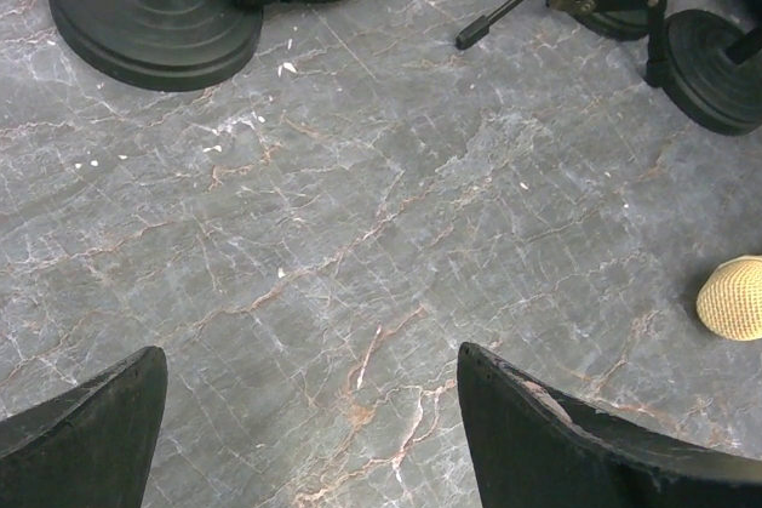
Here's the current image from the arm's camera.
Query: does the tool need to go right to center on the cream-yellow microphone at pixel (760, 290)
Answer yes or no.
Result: yes
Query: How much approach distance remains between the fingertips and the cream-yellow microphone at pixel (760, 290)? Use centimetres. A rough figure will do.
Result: 10 cm ahead.
